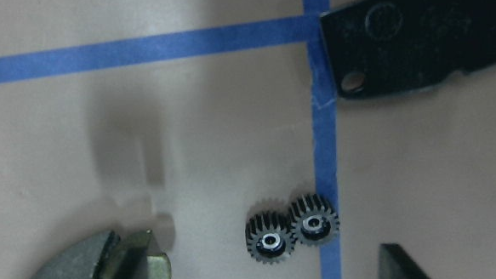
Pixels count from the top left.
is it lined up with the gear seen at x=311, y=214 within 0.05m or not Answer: yep
